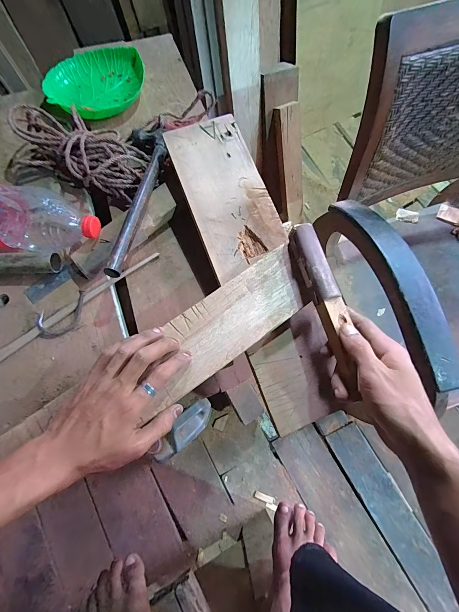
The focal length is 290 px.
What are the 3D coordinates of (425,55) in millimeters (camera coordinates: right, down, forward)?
(329, -420, 480)

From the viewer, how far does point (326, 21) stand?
3.511ft

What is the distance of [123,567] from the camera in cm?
47.6

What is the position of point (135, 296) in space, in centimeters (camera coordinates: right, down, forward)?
(-13.8, -1.4, 42.4)

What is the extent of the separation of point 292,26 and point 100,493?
1762 millimetres

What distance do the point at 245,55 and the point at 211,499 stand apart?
4.321 ft

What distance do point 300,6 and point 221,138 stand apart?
3.198 ft

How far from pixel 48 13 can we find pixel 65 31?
3.8cm

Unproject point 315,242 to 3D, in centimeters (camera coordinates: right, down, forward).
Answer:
(10.7, -7.8, 35.6)

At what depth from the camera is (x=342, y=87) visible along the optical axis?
1.272 metres

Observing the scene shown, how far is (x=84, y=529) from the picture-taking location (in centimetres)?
90.0

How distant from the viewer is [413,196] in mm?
1303

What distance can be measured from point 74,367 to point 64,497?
0.794 m

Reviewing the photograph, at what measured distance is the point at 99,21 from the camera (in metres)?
0.699

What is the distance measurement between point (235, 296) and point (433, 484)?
0.888 ft

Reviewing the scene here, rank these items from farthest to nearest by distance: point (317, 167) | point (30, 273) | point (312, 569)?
point (317, 167)
point (30, 273)
point (312, 569)

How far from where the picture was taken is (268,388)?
0.363m

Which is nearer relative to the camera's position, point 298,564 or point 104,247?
point 298,564

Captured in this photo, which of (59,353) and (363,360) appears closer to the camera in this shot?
(363,360)

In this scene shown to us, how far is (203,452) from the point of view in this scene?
0.963 metres

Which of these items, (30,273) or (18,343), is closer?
(18,343)

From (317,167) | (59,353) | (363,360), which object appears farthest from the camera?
(317,167)

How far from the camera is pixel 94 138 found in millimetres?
468
